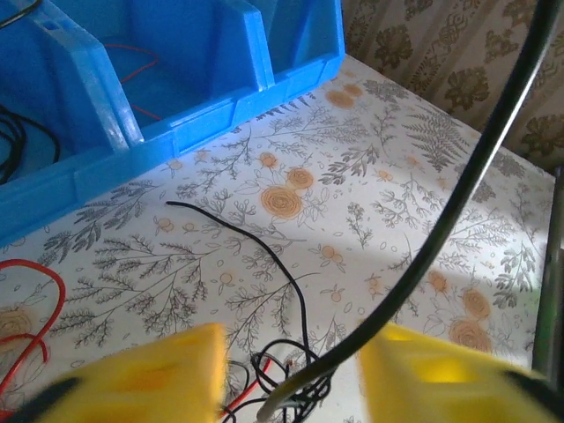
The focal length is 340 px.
[request] Tell me the distance from the viewpoint to the blue bin seen at (220, 115).
1. 17.6 cm
2. 31.1 cm
3. 9.9 cm
[reply] 2
[request] Determine whether point (284, 214) is positioned farther from the camera than point (399, 122).
1. No
2. Yes
[reply] 1
[request] If you measured from the camera, would point (233, 117) or point (60, 34) be closer?
1. point (60, 34)
2. point (233, 117)
[reply] 1
[request] Report the depth value at point (263, 389).
1. 22.1 cm
2. 38.5 cm
[reply] 1
[request] Please verify whether the lens is less than 60 cm from point (21, 116).
1. No
2. Yes
[reply] 2
